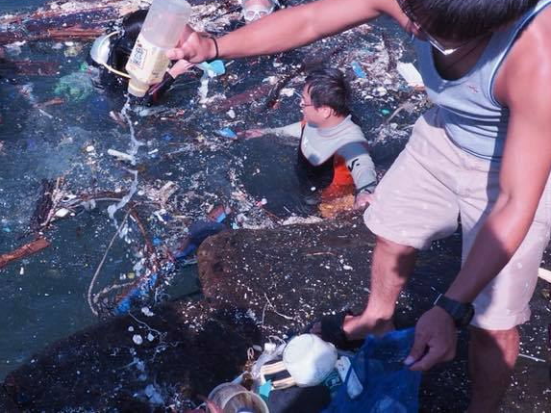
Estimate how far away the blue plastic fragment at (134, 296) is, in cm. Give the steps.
Endpoints: (116, 314), (156, 273)
Actual size ≈ 39.7 cm
Apparent size = √((156 − 116)² + (314 − 273)²) = 57 px
Focal length ≈ 650 px
Depth = focal length × actual size / apparent size = 650 × 39.7 / 57 = 452.7 cm
